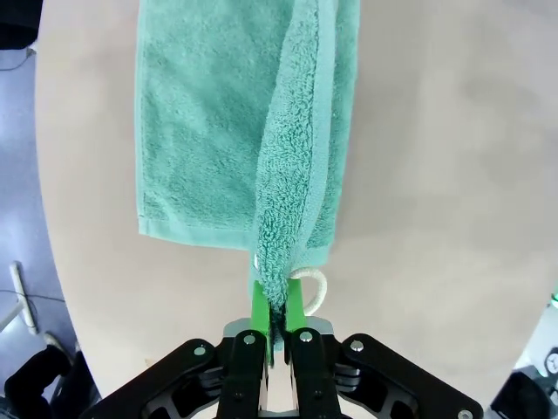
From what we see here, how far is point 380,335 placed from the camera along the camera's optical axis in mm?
301

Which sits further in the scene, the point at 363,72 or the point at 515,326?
the point at 515,326

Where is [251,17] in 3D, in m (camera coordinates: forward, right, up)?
(0.203, -0.019, 0.147)

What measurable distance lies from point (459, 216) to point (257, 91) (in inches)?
8.07

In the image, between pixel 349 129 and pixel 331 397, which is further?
pixel 349 129

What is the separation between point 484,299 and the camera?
0.288m

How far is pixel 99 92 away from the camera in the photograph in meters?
0.223

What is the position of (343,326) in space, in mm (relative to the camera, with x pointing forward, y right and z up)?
(295, 65, -109)

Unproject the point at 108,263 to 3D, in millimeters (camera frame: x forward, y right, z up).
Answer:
(276, -165, -47)

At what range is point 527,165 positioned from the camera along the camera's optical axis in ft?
0.779

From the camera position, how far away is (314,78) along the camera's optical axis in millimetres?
138

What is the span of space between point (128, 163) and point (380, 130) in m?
0.208

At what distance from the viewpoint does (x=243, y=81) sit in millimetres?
220

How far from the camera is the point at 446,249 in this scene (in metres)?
0.267

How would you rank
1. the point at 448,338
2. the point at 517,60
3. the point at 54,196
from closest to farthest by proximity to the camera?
the point at 517,60, the point at 54,196, the point at 448,338

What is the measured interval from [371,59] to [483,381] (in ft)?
1.440

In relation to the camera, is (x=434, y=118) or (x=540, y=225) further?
(x=540, y=225)

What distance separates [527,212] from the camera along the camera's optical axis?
25.4cm

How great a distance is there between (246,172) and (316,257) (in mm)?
90

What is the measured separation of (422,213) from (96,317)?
1.151 feet

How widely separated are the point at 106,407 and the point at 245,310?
224mm

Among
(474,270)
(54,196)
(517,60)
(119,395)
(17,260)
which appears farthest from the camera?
(17,260)

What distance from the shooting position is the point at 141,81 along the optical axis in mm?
220
